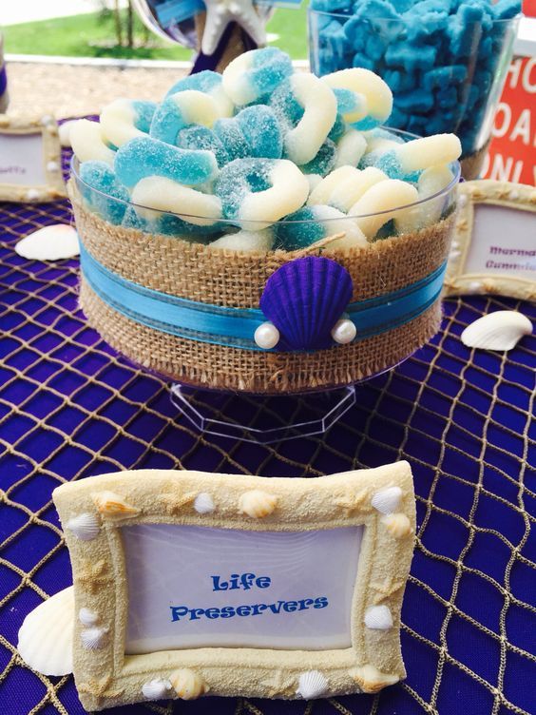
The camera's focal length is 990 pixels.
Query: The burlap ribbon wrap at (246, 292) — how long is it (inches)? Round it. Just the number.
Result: 7
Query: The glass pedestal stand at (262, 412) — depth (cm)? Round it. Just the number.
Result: 59
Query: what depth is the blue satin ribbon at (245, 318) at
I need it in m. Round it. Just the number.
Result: 0.48
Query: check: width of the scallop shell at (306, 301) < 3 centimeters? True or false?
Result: False.
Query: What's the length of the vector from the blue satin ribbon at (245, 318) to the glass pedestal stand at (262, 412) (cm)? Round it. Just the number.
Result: 12
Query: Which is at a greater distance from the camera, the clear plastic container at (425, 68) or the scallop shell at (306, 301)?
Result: clear plastic container
